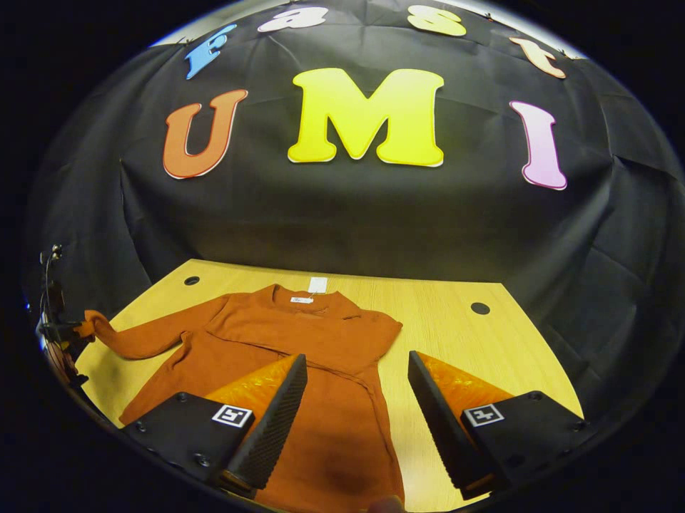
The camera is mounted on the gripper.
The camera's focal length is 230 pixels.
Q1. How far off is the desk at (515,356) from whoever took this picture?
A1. 0.325 metres

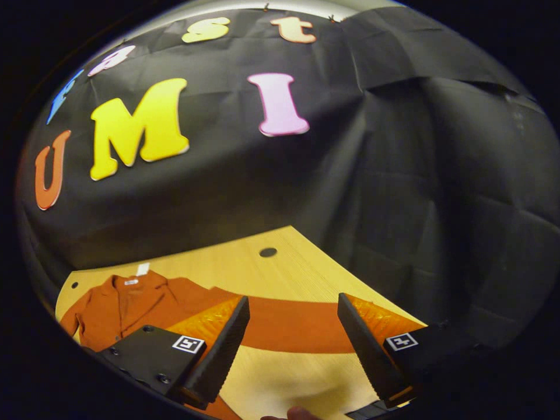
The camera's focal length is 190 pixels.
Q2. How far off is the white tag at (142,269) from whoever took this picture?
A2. 0.477 metres

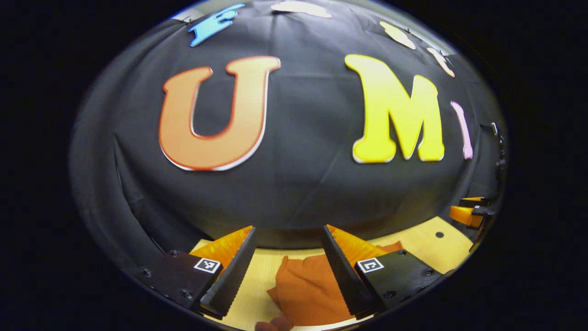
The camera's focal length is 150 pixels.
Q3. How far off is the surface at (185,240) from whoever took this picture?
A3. 0.347 metres

